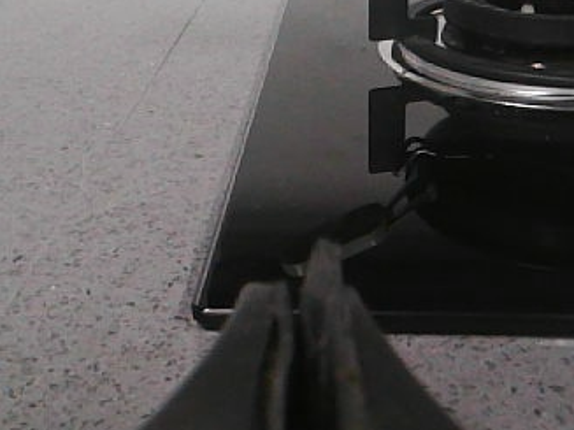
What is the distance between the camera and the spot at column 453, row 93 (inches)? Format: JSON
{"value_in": 15.4}
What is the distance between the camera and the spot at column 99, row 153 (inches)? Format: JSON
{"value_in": 14.6}
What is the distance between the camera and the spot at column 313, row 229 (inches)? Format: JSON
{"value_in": 11.8}
